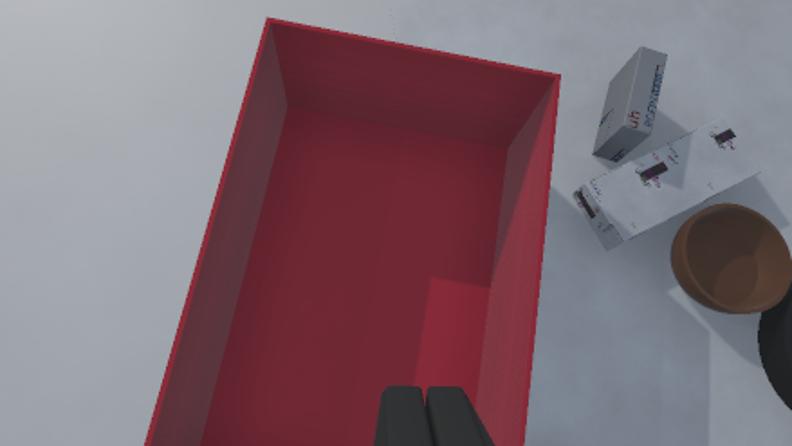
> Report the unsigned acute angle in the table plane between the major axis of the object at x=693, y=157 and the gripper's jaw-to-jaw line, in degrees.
~27°
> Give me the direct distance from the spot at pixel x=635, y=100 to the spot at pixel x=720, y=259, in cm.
~13 cm
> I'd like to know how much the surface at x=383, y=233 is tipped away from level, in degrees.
~0°
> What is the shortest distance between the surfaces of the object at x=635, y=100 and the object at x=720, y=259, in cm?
~6 cm
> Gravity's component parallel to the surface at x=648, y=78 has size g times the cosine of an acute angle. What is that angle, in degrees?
~90°
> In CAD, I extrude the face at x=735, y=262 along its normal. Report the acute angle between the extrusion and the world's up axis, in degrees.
~0°
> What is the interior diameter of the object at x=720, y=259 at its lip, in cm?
~7 cm
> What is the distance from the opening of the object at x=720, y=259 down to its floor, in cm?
~2 cm
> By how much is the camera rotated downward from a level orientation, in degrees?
~72°
